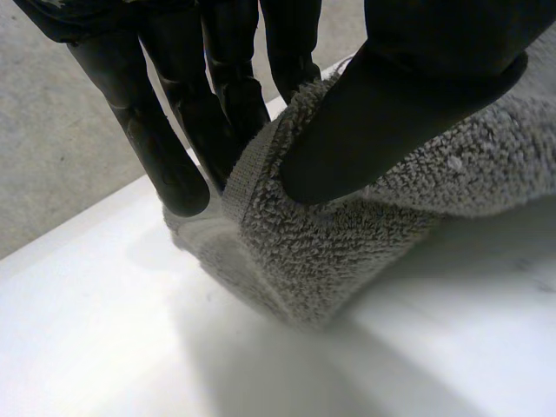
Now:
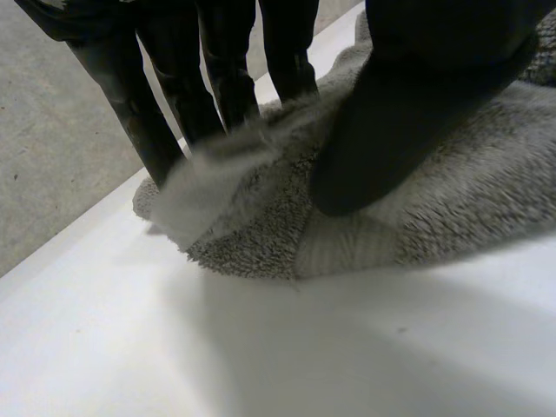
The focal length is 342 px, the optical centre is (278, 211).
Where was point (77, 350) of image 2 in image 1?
[83, 308]
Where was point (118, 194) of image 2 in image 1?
[142, 182]
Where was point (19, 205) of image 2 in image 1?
[61, 182]
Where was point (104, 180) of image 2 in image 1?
[131, 170]
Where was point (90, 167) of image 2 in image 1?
[121, 158]
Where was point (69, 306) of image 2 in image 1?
[84, 275]
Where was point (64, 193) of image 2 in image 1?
[97, 176]
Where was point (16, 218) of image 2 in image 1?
[57, 191]
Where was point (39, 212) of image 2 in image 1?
[76, 189]
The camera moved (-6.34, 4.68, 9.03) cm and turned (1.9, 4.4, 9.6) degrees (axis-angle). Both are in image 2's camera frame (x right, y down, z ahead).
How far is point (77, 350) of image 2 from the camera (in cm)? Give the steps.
Same point in image 1: (83, 308)
Lens distortion: small
Without the rotation = (83, 308) rotated by (-1.9, -4.4, -9.6) degrees = (65, 361)
Parallax in x = 65 − 77 = -12 px
Pixels from centre = 65 − 278 = -213 px
Depth = (focal length × move right − pixels from centre × move ahead) / parallax = (342 × (-6.34) − (-213) × 9.03) / (-12) = (-2168.28 − (-1923.39)) / (-12) = -244.89 / (-12) = 20.4 cm
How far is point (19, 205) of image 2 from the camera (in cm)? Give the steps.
Same point in image 1: (61, 182)
Lens distortion: small
Without the rotation = (61, 182) rotated by (-1.9, -4.4, -9.6) degrees = (21, 233)
Parallax in y = 233 − 205 = 28 px
Pixels from centre = 233 − 211 = 22 px
Depth = (focal length × move down − pixels from centre × move ahead) / parallax = (342 × 4.68 − 22 × 9.03) / 28 = (1600.56 − 198.66) / 28 = 1401.9 / 28 = 50.1 cm
